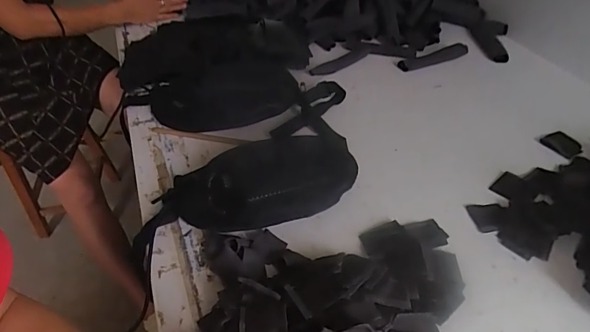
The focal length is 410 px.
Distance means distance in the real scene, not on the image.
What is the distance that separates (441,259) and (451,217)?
0.266 ft

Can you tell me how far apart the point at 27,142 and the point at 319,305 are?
100.5 centimetres

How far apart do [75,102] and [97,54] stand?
6.33 inches

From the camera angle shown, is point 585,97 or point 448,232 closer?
point 448,232

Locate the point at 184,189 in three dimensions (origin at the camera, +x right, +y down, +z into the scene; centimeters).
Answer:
(-17.0, 3.6, 61.3)

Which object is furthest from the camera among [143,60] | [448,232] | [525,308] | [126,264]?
[126,264]

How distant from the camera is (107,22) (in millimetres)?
1148

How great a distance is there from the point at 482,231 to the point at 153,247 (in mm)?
453

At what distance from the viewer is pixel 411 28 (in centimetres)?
96.7

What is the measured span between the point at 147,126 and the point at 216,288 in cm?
40.2

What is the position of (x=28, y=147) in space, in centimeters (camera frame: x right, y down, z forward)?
(-72.4, -5.1, 104.9)

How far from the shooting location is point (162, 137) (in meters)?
0.746

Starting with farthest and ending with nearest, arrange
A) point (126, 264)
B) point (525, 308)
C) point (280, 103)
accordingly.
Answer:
point (126, 264) > point (280, 103) > point (525, 308)

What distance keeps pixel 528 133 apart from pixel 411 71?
270 millimetres

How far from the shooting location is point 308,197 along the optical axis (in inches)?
21.78

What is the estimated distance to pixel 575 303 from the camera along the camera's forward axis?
495mm

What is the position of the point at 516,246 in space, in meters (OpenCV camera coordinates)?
(0.286, 0.106, 0.552)

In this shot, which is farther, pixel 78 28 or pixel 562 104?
pixel 78 28

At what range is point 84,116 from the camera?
1.105m

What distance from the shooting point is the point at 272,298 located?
438 millimetres

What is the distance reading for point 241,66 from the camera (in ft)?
2.958

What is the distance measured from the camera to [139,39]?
3.590 feet

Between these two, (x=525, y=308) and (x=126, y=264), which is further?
(x=126, y=264)
